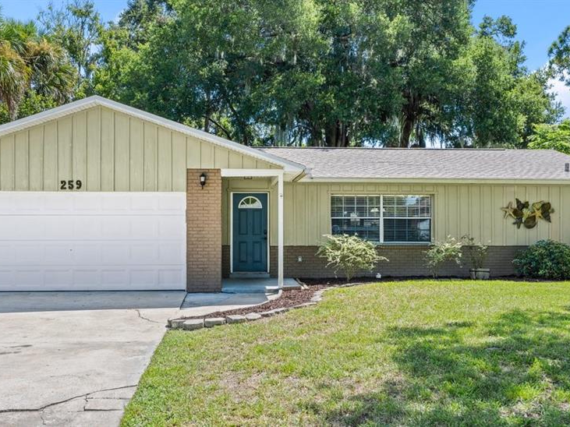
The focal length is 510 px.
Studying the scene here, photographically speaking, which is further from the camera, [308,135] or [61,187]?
[308,135]

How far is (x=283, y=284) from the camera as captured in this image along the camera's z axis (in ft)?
34.3

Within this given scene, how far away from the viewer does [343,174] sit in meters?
11.8

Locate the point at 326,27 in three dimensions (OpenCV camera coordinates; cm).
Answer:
(178, -810, 2254)

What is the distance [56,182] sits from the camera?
932cm

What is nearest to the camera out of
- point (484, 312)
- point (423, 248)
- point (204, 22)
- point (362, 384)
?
point (362, 384)

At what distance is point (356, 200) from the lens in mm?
12221

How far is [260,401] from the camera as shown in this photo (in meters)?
3.93

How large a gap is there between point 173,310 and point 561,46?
738 centimetres

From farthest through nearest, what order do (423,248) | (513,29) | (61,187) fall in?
1. (513,29)
2. (423,248)
3. (61,187)

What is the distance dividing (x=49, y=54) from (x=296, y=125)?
11.6 metres

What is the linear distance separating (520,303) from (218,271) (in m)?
5.06

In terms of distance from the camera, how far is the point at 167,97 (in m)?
21.5

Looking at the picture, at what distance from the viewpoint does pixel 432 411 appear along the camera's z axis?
3676 millimetres

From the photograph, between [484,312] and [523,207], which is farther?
[523,207]

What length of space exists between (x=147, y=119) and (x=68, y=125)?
1.48m

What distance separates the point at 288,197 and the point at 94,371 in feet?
25.0

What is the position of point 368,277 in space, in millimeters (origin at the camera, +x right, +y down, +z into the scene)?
(1899, 1474, 11930)

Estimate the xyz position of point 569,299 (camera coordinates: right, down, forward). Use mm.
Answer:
(4375, 1329, 8232)

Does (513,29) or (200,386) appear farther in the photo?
(513,29)

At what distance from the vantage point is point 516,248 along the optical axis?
1254 cm

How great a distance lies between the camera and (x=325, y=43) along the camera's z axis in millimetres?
21356

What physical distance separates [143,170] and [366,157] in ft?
20.9
